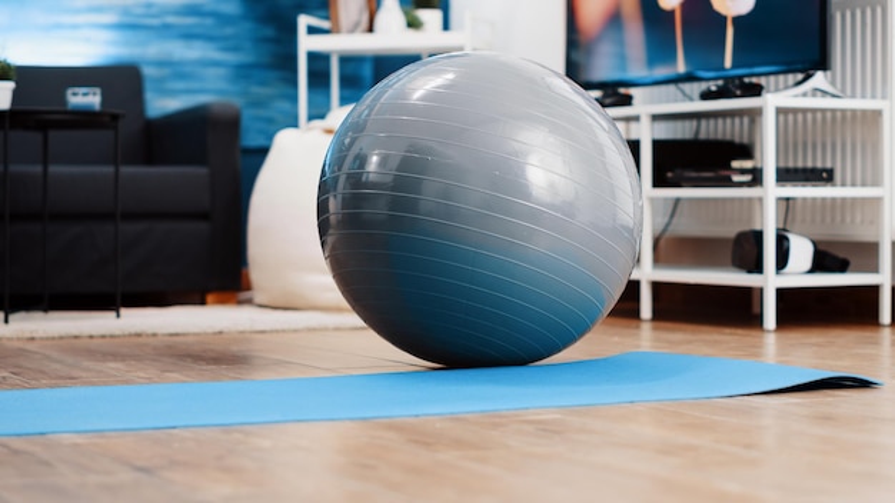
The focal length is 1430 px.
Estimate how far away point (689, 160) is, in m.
4.270
